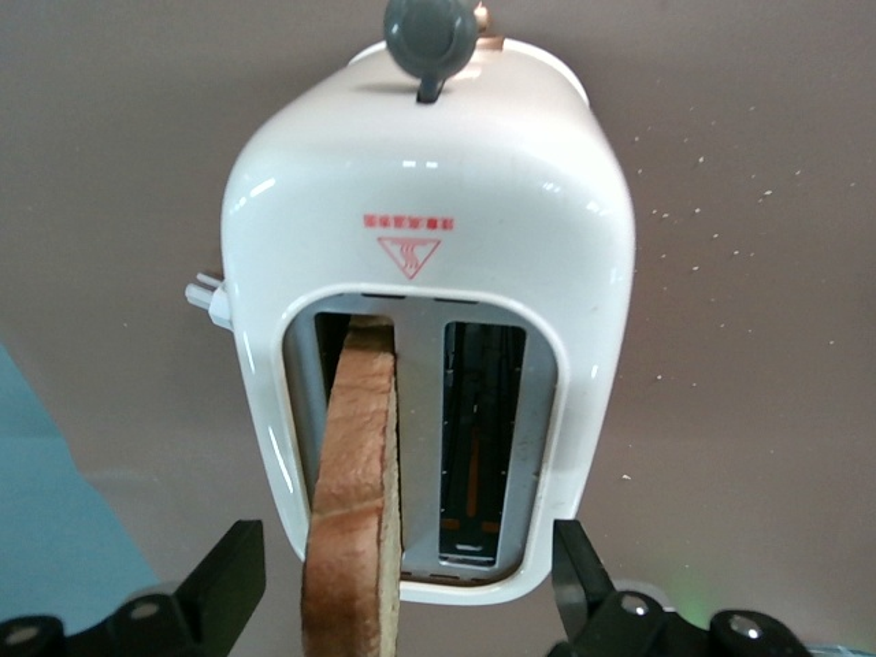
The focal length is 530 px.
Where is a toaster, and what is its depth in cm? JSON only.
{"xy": [463, 218], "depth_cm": 13.8}
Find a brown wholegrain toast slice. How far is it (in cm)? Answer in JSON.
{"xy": [353, 539], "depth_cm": 13.1}
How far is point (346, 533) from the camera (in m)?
0.13
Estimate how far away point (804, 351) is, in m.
0.34
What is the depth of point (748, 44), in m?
0.25
